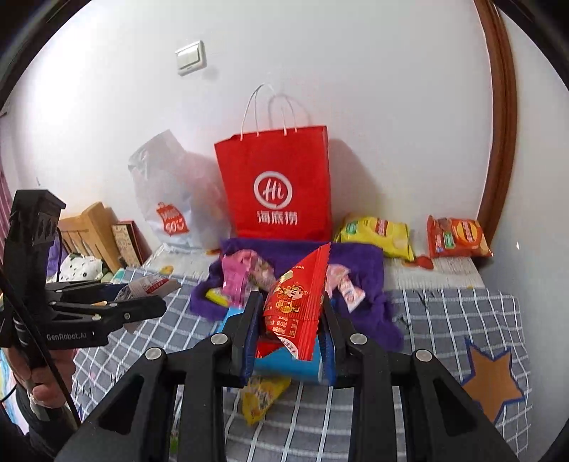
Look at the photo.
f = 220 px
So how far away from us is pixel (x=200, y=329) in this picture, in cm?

Approx. 35.6cm

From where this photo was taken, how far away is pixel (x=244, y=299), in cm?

Approx. 36.2cm

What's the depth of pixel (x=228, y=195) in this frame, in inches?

Approx. 18.9in

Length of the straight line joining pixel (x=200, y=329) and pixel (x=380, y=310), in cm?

Approx. 31.2cm

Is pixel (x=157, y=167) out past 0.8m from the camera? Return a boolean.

False

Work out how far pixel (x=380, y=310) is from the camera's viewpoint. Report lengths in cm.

Approx. 31.2cm

